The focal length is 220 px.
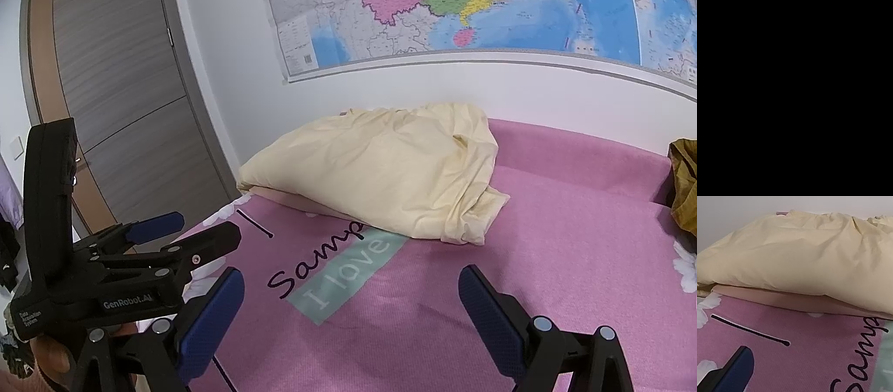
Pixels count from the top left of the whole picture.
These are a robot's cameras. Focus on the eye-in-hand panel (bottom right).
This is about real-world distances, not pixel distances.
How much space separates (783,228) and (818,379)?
0.244m

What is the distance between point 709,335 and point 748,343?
5.6cm

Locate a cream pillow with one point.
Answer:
[825, 268]

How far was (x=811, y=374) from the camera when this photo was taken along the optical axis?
0.209 meters

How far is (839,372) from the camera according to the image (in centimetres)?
20.8

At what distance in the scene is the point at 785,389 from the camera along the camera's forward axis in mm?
198

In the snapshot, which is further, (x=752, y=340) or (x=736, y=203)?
(x=736, y=203)

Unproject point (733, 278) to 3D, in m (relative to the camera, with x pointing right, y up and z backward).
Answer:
(-0.088, 0.021, -0.301)

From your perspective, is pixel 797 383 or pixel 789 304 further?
pixel 789 304

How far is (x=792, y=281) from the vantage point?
26.6 cm

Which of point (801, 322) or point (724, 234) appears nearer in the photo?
point (801, 322)

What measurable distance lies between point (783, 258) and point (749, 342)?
0.114 metres

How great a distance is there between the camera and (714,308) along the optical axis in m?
0.299

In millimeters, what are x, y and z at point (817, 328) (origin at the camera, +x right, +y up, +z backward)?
(27, -41, -262)

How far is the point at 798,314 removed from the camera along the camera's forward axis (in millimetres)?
283

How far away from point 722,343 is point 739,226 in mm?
451

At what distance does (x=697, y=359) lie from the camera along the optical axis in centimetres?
23.1

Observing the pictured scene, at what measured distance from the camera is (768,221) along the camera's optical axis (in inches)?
14.98
